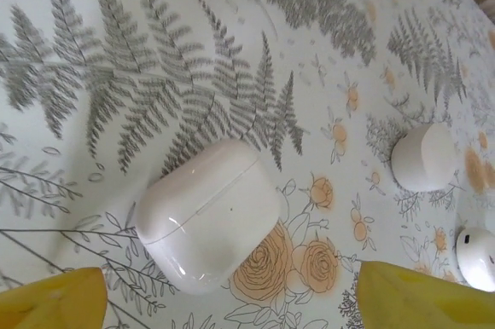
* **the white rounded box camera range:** 0.116 meters
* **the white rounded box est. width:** 0.056 meters
